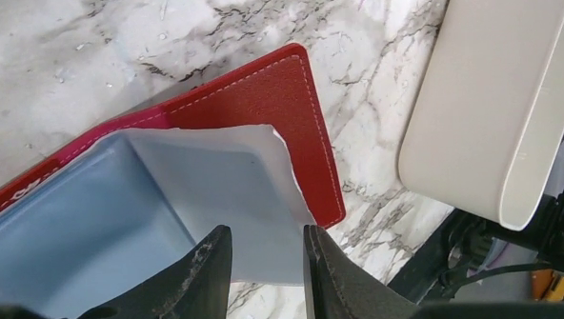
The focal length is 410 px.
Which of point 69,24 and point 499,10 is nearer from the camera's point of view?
point 69,24

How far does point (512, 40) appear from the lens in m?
0.263

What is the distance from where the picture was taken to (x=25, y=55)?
133 millimetres

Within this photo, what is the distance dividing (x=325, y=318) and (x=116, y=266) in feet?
0.358

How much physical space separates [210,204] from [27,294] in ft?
0.223

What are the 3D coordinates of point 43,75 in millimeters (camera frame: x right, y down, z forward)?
(-78, -27, 138)

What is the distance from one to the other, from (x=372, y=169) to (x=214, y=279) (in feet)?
0.662

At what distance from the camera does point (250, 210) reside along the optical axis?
153mm

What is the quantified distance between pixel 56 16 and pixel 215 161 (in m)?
0.069

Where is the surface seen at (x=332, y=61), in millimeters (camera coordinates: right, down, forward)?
(28, -55, 233)

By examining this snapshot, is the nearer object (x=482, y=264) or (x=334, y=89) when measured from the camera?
(x=334, y=89)

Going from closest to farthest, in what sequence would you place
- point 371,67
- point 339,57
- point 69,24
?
point 69,24
point 339,57
point 371,67

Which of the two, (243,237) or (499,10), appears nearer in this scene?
(243,237)

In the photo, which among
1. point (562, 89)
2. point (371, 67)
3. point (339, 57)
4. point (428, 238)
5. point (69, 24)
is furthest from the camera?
point (428, 238)

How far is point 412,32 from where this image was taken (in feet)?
0.928

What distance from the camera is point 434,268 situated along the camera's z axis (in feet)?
1.363

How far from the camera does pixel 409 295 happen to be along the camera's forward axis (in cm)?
38.9

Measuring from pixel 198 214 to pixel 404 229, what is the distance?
0.229 m

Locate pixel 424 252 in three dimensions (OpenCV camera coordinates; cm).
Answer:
(13.8, 9.0, 39.1)

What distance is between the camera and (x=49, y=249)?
139 mm

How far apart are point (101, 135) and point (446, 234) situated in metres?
0.355

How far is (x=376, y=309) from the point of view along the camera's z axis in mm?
73

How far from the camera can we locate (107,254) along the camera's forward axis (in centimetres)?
15.5
